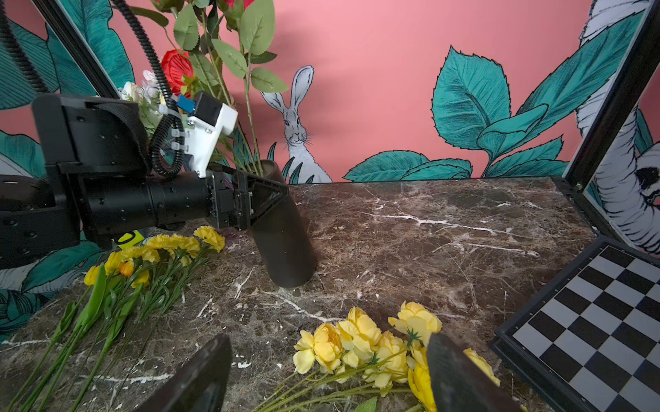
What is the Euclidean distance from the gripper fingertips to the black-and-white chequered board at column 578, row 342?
0.350 meters
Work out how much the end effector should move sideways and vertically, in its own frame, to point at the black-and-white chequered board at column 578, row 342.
0.291 meters right, 0.158 meters down
